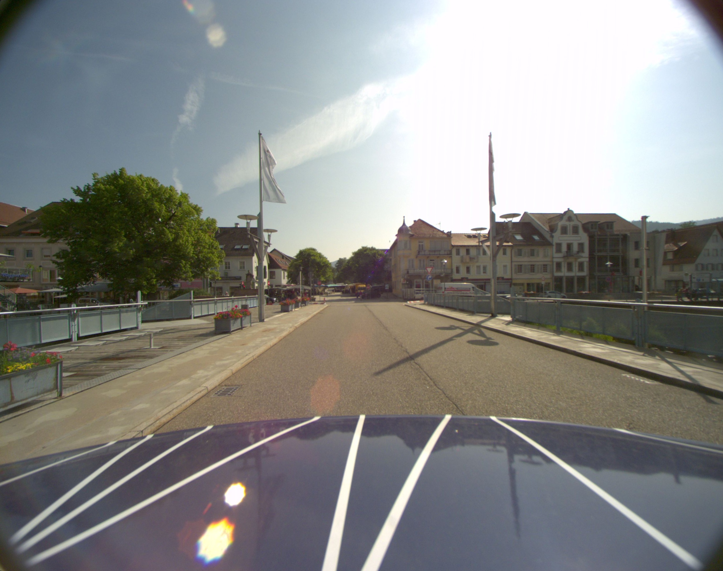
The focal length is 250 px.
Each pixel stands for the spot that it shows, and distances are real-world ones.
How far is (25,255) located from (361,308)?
53.3 metres

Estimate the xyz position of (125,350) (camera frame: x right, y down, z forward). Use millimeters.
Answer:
(-6493, 1688, 6948)

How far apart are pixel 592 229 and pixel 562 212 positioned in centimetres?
684

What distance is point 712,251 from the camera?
159ft

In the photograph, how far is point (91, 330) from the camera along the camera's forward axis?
7997 millimetres

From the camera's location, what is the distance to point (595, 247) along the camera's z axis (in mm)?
47381

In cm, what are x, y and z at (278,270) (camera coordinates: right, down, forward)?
(-1850, -385, 5561)

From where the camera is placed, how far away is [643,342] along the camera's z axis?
18.8 ft

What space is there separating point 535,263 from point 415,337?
47.1 m

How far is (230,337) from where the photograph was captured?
849 cm

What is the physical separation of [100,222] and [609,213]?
3187 inches

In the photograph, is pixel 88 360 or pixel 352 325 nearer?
pixel 88 360

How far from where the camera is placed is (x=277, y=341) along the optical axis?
7.95m

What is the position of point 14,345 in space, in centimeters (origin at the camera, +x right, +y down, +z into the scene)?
(-846, 138, 617)

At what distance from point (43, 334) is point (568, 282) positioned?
6056 cm

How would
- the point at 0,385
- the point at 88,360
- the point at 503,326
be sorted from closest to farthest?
the point at 0,385 → the point at 88,360 → the point at 503,326

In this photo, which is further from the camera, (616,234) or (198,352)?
(616,234)

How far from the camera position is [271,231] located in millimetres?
12420

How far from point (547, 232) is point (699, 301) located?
21.3 metres

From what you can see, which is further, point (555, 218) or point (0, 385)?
point (555, 218)

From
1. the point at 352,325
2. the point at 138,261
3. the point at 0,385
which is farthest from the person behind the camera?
the point at 138,261

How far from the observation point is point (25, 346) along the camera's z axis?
6361 mm

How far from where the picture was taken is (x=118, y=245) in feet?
65.8
